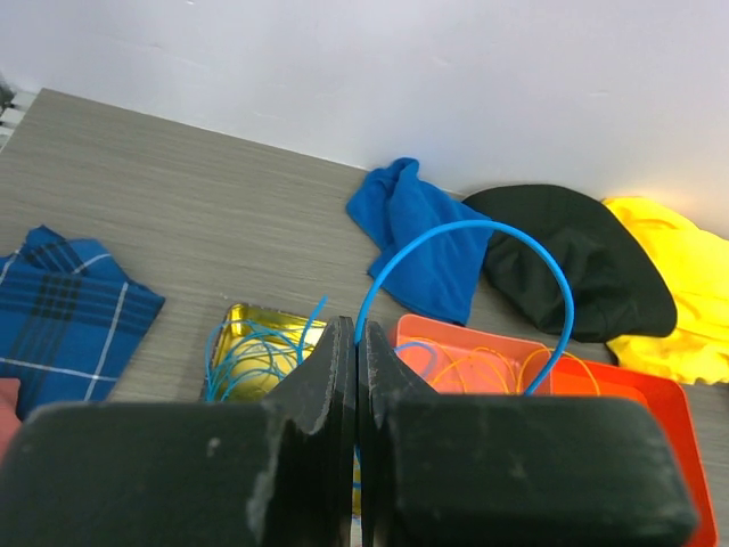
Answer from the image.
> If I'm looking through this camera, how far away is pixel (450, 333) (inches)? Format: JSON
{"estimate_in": 20}
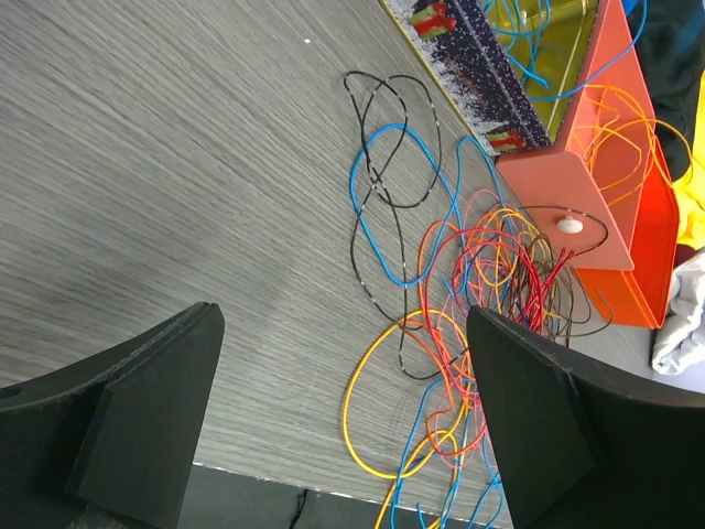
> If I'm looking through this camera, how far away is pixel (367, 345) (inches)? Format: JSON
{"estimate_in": 11}
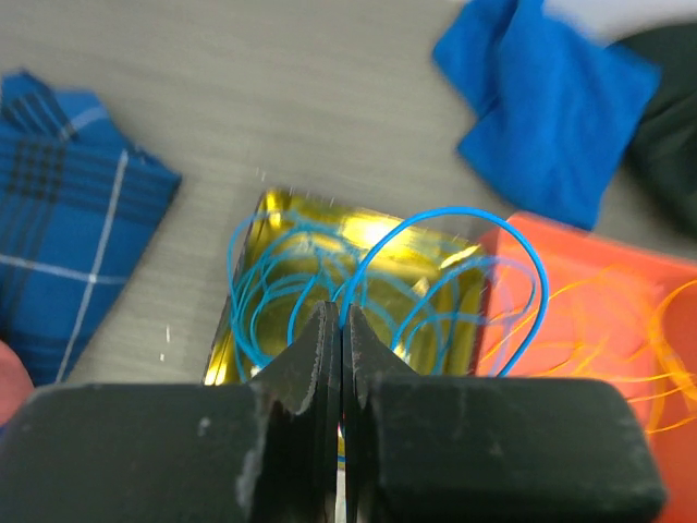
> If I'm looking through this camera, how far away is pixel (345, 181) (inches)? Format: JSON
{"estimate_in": 14}
